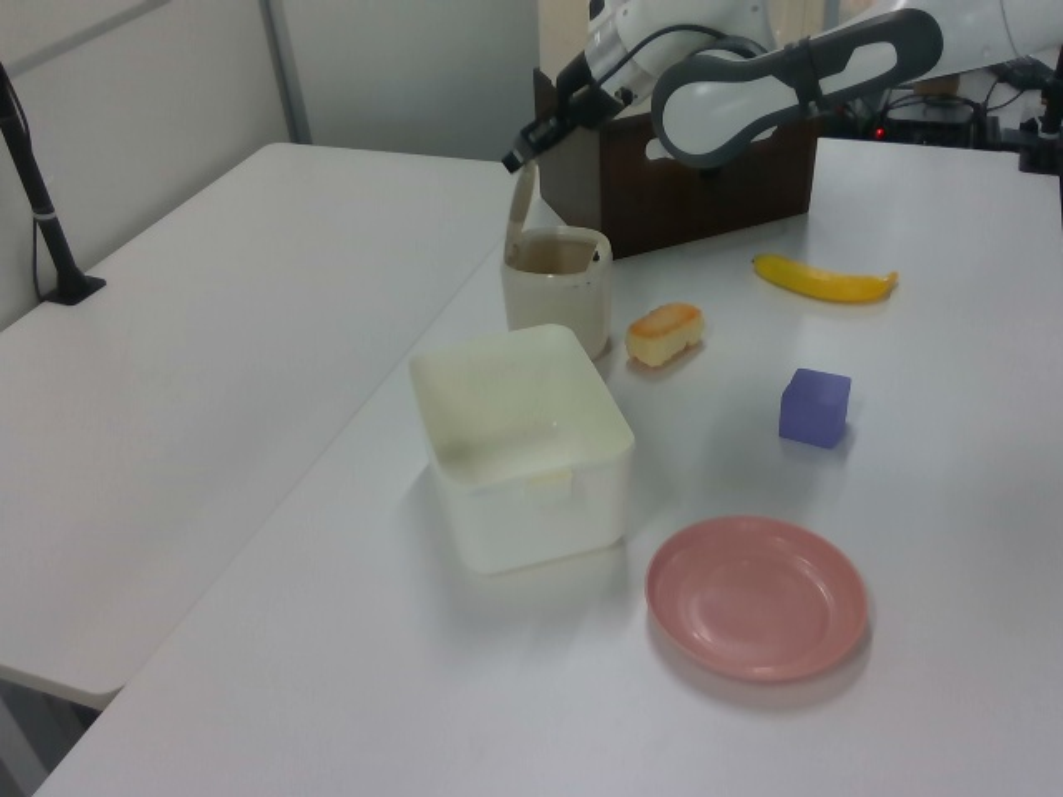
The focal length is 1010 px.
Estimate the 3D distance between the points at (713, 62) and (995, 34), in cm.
23.6
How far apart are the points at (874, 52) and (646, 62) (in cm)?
23.8
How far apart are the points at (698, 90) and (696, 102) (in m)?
0.01
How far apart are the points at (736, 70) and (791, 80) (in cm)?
5.0
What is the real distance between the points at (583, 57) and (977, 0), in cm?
39.4
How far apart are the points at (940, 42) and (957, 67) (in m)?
0.04
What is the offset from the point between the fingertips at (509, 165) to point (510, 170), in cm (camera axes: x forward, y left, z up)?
-1.4, -0.2, -0.9
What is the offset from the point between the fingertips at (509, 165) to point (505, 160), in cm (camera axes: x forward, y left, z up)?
-1.9, 0.3, 0.2
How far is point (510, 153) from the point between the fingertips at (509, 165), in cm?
2.1
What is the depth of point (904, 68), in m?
0.86
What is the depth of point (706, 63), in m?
0.93
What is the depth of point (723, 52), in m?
0.95
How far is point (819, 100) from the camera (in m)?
0.89
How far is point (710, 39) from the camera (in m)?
0.99
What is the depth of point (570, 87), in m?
1.07
